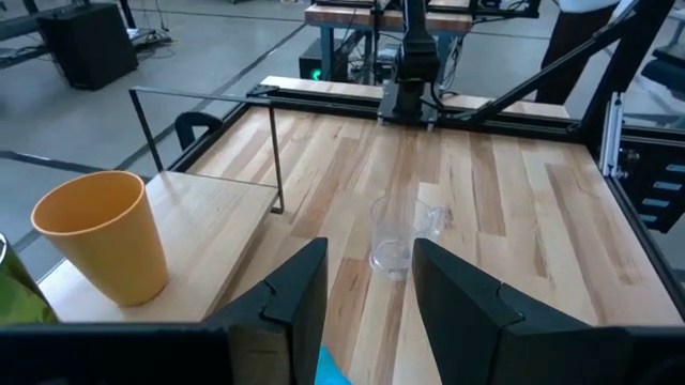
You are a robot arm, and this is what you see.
The lateral shift required before the jaws line up with the orange-tan cup is 256 mm to the left.
The forward distance from the fingertips along the tool axis to the orange-tan cup is 207 mm.
